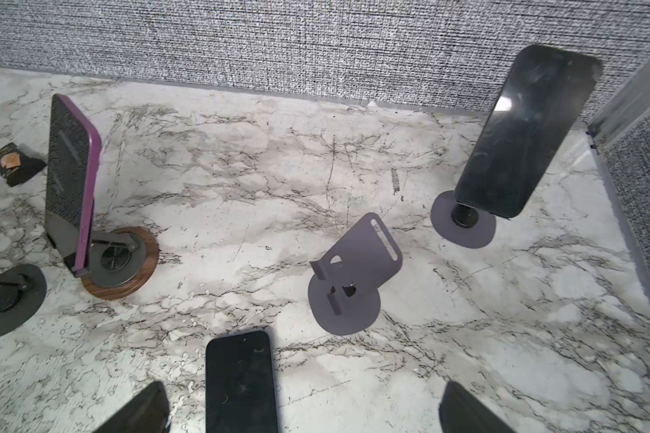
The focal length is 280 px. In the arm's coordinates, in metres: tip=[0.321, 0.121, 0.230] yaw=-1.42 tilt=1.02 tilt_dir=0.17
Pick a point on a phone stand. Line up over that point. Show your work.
Phone stand: pixel (357, 265)
Where the gripper would land: (313, 418)
Offset right in the image ≈ 0.043 m
Offset up in the image ≈ 0.116 m
Image right, in the arm's axes = (cos(yaw), sin(yaw)) = (cos(-1.42), sin(-1.42)) = (0.150, -0.989)
Image up, in the arm's axes = (-sin(yaw), cos(yaw)) = (0.989, 0.150)
Move = offset right × image right + offset up × image up = 0.043 × (0.150, -0.989) + 0.116 × (0.989, 0.150) = (0.121, -0.025) m
Target = tip + move = (0.321, 0.121) + (0.121, -0.025) = (0.442, 0.096) m
Length of the move = √(0.121² + (-0.025)²) = 0.124 m
Lined up before moving (within 0.02 m)? 0.124 ≥ 0.02, so no
